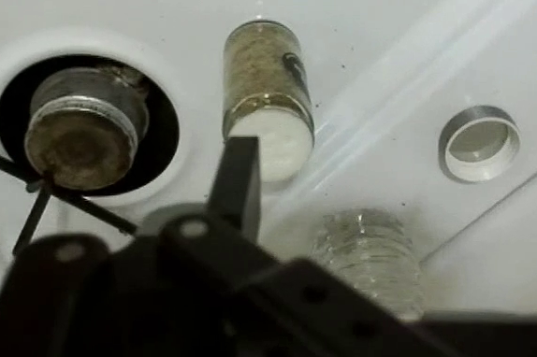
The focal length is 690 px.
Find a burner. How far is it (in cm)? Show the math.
Location: (83, 143)
Edge pixels: (86, 66), (86, 191)
Span in the image = 191 - 66 = 125 px
True span: about 7.3 cm
Depth = focal length * true span / span in the image = 690 * 7.3 / 125 = 40.3 cm
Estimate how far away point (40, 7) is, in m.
0.356
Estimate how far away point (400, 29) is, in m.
0.379
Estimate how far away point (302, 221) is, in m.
0.420
